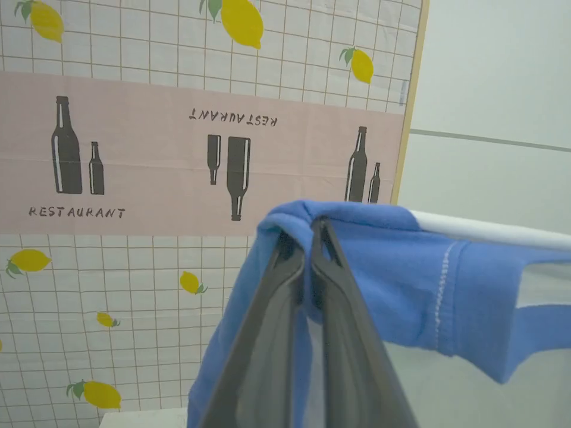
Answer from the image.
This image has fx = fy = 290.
Question: Depth order question: does the point at (x=47, y=249) come after the point at (x=16, y=86) going away from the camera?
Options: Yes | No
Answer: Yes

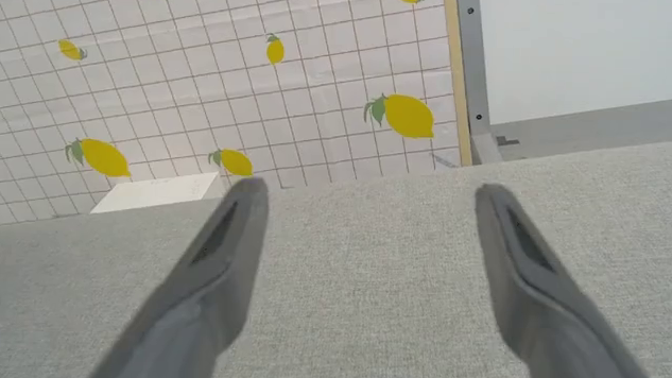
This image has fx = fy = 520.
Question: Depth order question: does the point at (x=138, y=83) come after the point at (x=130, y=365) going away from the camera?
Options: No | Yes
Answer: Yes

